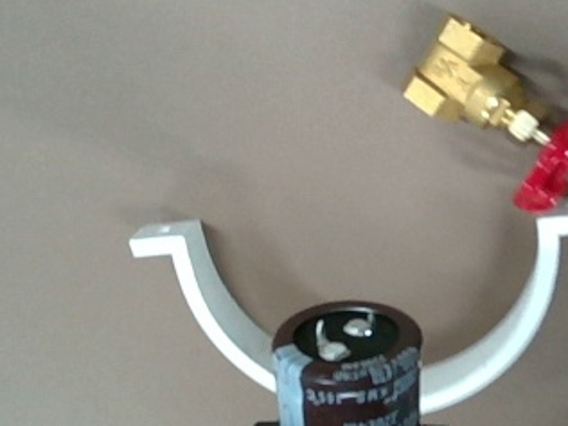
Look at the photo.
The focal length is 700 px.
camera-to-capacitor at (347, 423) distance: 13.2 centimetres
farther target (the spot at (229, 169), the spot at (117, 349)): the spot at (117, 349)
measured distance the spot at (106, 0) to the spot at (157, 47): 2.8 centimetres
the spot at (44, 187) distance to camera: 34.5 centimetres
sensor-to-spot at (157, 47) distance: 30.4 centimetres
the spot at (311, 196) depth value: 30.5 centimetres
depth at the spot at (106, 0): 30.4 centimetres
